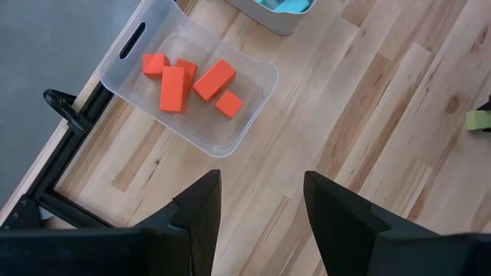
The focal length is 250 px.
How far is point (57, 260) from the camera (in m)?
0.036
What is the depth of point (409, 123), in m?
0.401
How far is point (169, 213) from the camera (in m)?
0.068
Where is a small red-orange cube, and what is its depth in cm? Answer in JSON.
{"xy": [229, 103], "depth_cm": 35.7}
